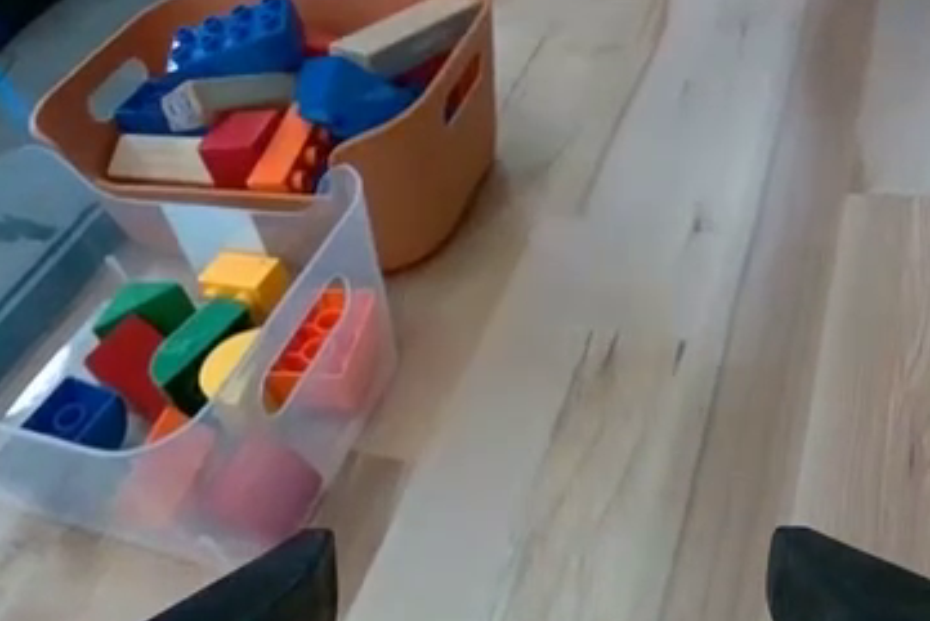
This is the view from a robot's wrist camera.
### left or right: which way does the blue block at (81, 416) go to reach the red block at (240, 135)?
right

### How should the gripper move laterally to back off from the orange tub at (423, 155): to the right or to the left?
right

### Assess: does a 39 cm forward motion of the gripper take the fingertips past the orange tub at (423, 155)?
yes

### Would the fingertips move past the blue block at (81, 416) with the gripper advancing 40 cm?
yes

